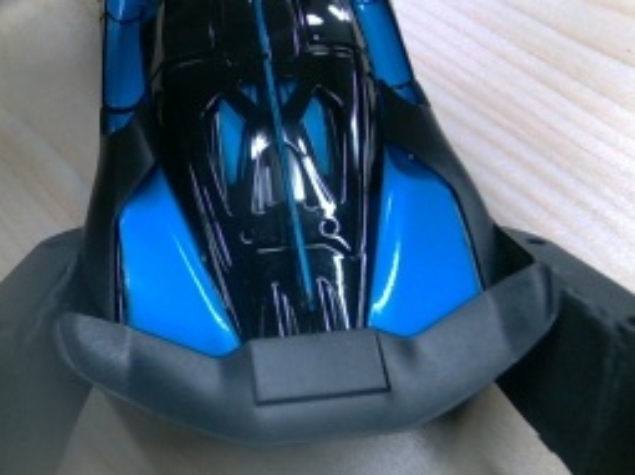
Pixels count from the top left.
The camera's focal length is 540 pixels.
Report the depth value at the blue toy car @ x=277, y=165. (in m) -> I'd estimate 0.086 metres.
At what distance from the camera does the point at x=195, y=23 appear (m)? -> That's 0.096 metres.
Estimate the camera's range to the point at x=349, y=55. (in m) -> I'd say 0.097 metres.
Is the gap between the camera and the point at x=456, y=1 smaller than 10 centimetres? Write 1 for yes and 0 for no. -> 0
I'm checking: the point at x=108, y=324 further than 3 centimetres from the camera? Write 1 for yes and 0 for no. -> 1
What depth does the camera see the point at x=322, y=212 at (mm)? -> The camera is 84 millimetres from the point at x=322, y=212.
